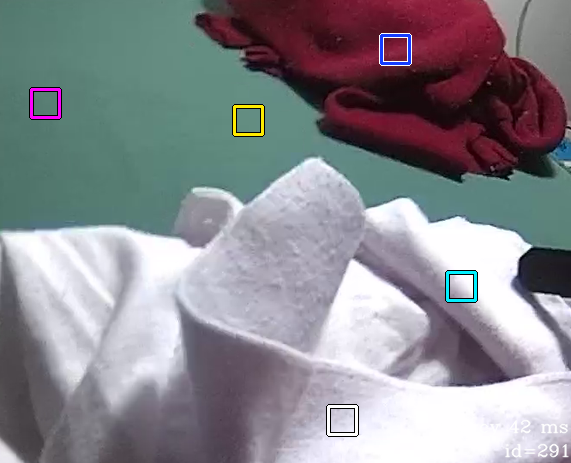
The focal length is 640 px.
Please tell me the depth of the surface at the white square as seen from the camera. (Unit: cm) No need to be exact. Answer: About 16 cm
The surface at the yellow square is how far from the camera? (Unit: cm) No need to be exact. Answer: About 43 cm
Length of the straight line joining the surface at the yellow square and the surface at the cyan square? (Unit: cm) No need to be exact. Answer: About 25 cm
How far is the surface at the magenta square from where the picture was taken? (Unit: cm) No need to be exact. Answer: About 38 cm
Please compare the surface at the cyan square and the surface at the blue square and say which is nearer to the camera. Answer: The surface at the cyan square
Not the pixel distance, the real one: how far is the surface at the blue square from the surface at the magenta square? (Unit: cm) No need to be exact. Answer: About 26 cm
